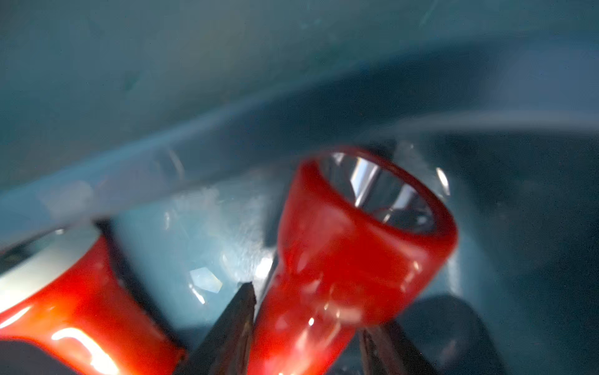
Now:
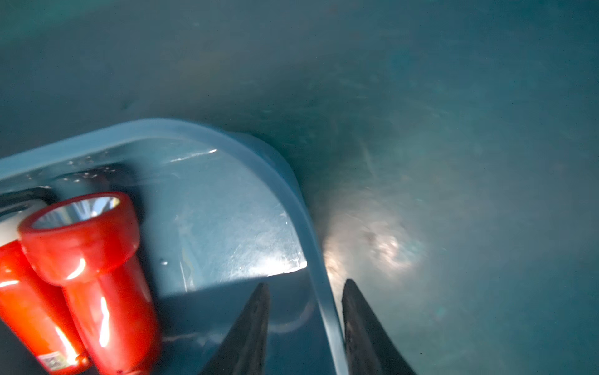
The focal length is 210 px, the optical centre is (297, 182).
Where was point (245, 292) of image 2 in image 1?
hidden
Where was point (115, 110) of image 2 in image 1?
[113, 87]
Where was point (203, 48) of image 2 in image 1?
out of view
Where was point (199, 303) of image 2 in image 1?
hidden
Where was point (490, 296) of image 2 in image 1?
out of view
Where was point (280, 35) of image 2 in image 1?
out of view
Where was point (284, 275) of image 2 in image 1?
hidden
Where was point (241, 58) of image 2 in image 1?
out of view
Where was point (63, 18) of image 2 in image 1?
out of view
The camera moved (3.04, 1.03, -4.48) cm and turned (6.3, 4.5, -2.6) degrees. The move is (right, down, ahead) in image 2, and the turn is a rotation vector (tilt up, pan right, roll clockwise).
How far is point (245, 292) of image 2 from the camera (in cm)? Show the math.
In image 1: hidden, so can't triangulate
Estimated depth: about 15.2 cm
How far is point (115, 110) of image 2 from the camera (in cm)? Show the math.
In image 1: (113, 87)
Lens distortion: small, but non-square pixels can throw off triangulation
Estimated depth: about 13.1 cm
